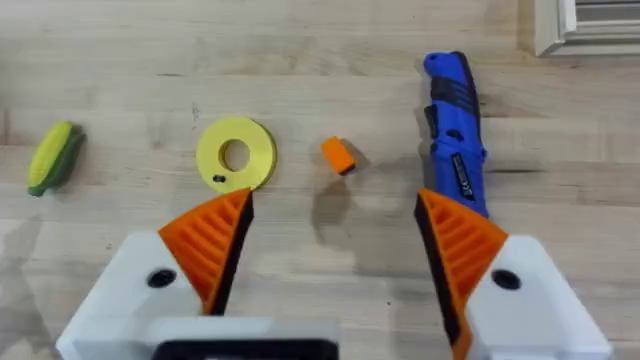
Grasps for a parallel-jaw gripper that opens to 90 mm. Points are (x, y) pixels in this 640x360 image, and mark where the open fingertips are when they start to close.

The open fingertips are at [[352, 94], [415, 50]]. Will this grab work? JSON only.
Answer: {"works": false, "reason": "misses"}

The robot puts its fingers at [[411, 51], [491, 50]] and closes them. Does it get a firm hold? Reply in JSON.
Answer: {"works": false, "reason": "slips"}

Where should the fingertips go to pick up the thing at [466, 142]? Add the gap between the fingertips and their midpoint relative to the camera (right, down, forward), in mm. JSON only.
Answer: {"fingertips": [[417, 134], [485, 126]], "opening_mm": 73, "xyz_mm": [139, -48, 401]}

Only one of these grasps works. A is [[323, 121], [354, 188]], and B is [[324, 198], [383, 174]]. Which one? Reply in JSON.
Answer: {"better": "A", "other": "misses"}

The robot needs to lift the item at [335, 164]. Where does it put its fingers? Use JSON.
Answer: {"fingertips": [[321, 167], [353, 144]]}

